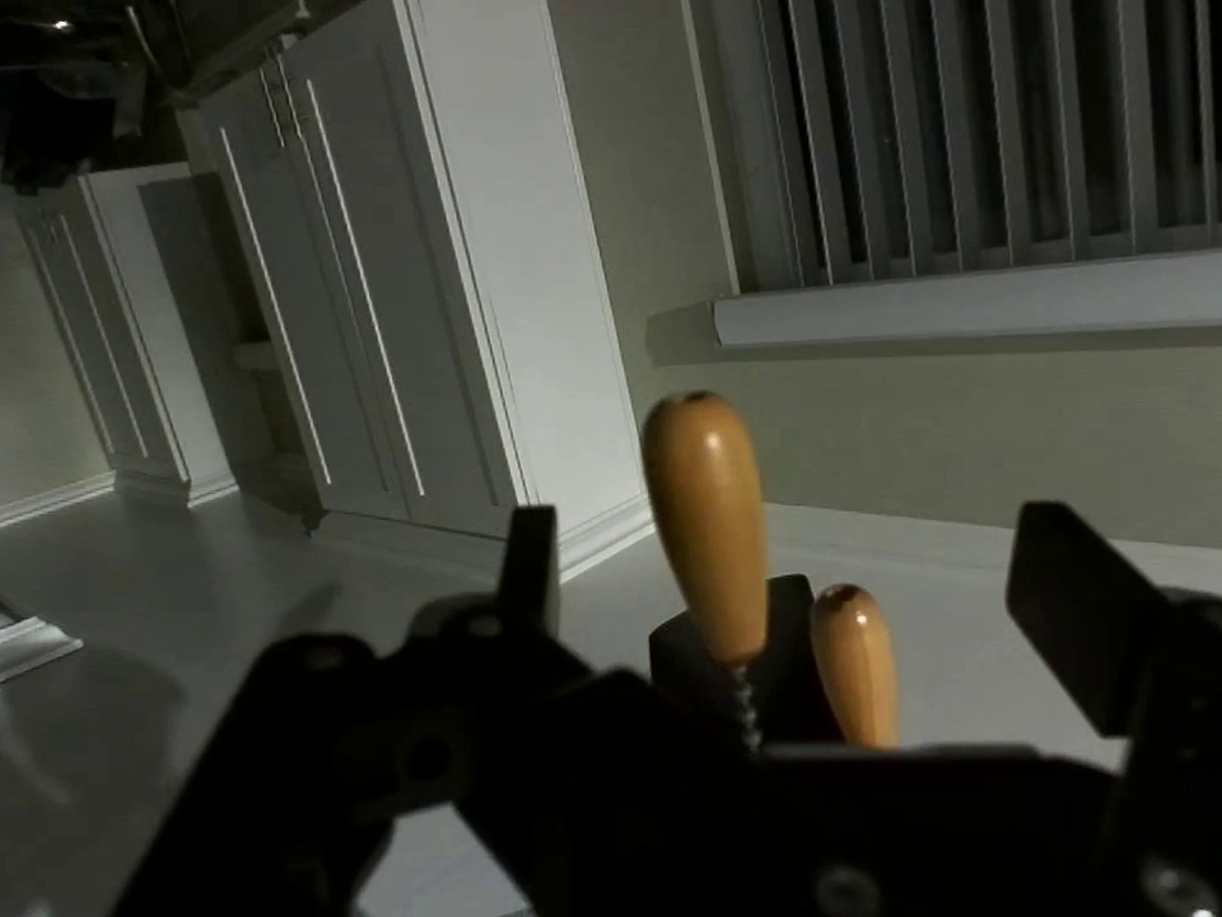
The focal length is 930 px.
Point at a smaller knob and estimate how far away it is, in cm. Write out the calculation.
Position in the image: (857, 670)
Endpoints: (818, 672), (894, 662)
Size in pixels = √((894 − 818)² + (672 − 662)²) = 77 px
Physical size ≈ 1.5 cm
Distance = focal length × physical size ÷ size in pixels = 930 × 1.5 ÷ 77 = 18.1 cm
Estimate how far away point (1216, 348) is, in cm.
121.7
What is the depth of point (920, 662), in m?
1.288
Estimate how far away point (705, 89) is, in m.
1.647
